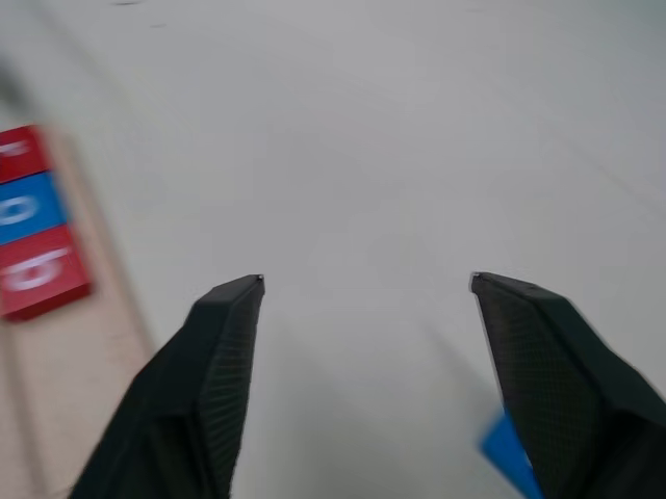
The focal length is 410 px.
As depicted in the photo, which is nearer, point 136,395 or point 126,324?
point 136,395

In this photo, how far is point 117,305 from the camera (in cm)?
14.6

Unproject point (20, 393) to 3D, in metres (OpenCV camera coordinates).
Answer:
(-0.098, 0.046, 0.129)

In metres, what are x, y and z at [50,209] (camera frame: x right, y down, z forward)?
(-0.107, -0.015, 0.156)

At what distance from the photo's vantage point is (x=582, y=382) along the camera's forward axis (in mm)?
62

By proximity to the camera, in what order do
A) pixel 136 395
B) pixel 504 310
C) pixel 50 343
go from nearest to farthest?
1. pixel 136 395
2. pixel 504 310
3. pixel 50 343

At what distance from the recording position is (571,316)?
7.2 cm

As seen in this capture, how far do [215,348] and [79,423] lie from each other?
0.094 m

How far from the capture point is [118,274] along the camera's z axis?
0.153 m

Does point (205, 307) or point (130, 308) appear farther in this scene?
point (130, 308)

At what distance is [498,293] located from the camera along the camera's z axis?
8.9cm

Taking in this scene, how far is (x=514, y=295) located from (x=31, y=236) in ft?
0.533

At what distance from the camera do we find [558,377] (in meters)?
0.067

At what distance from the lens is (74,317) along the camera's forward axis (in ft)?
0.471

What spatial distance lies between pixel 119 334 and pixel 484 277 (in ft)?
0.395

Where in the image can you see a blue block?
(509, 457)

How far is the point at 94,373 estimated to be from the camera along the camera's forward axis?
135 millimetres

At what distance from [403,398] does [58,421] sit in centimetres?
11.0
